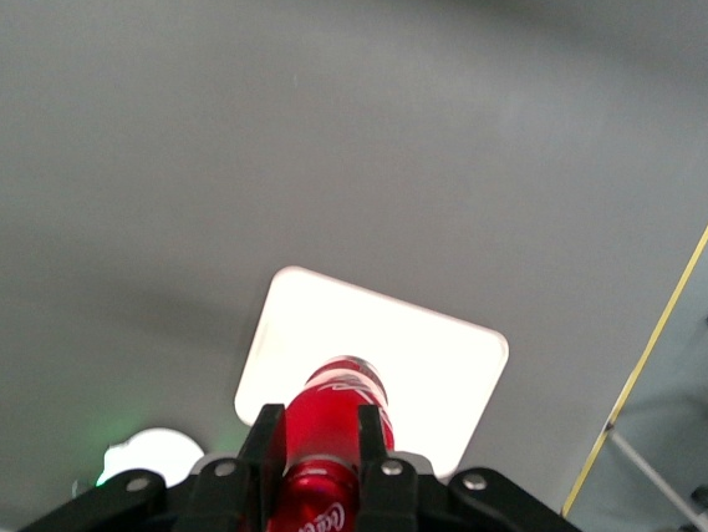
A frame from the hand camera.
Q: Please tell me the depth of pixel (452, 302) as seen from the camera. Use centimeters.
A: 71.7 cm or so.
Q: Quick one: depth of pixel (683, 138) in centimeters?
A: About 67.2 cm.
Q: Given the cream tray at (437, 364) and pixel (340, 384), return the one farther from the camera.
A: Probably the cream tray at (437, 364).
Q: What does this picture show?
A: A black gripper holds a red Coca-Cola container over a grey surface, with a bright white rectangular object with rounded corners beyond it.
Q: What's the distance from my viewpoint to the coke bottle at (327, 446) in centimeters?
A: Somewhere near 15.5 cm.
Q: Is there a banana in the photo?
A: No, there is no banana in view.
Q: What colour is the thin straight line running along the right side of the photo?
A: Yellow
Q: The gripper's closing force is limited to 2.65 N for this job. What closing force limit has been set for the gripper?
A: 2.65 N
